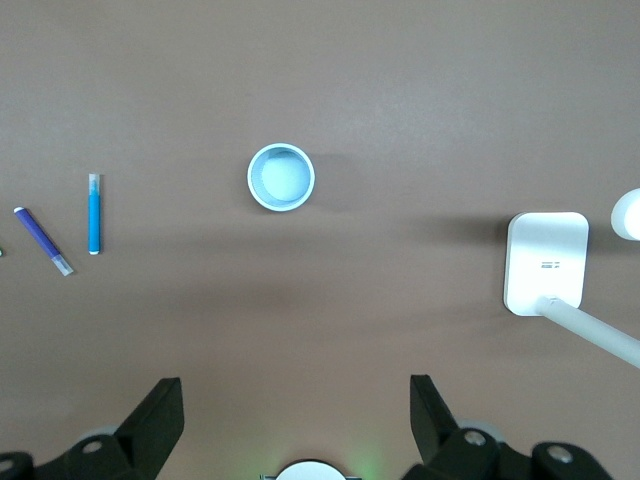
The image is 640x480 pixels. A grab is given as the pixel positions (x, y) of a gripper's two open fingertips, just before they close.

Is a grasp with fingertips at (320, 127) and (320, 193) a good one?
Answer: No

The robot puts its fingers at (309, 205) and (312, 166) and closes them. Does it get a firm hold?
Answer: No

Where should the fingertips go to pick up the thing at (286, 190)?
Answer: [[250, 157], [314, 155]]

